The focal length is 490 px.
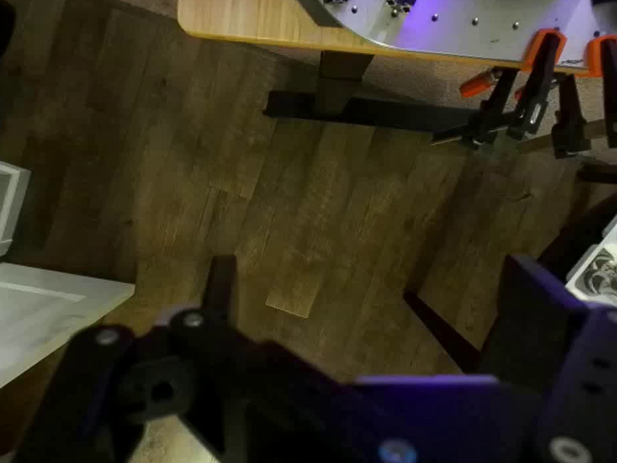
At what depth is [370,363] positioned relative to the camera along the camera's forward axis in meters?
1.49

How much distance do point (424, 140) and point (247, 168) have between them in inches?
20.22

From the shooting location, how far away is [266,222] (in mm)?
1429

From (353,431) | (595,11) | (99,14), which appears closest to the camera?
(353,431)

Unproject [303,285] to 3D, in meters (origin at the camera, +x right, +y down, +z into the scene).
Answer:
(-0.017, 0.161, 1.455)

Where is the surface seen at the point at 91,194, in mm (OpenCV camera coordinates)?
(-645, -110, 1404)

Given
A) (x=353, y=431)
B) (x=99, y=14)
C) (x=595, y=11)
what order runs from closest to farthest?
(x=353, y=431) → (x=595, y=11) → (x=99, y=14)

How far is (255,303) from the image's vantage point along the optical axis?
1461mm

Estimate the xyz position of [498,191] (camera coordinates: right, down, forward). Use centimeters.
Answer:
(54.4, -11.4, 142.9)

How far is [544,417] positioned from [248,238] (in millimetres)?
1369

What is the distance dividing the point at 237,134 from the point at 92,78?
449 millimetres

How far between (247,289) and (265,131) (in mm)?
470

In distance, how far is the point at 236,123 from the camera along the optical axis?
1392 millimetres

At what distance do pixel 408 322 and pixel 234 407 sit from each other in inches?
56.63

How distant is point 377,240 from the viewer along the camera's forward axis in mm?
1442

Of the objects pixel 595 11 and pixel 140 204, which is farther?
pixel 140 204

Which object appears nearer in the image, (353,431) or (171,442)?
(353,431)

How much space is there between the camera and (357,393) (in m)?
0.09

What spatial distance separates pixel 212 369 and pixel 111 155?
1432 millimetres

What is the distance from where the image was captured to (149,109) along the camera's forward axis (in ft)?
4.53

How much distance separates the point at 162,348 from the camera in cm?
11.2

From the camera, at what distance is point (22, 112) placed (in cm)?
137.1

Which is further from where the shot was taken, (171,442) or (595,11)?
(171,442)
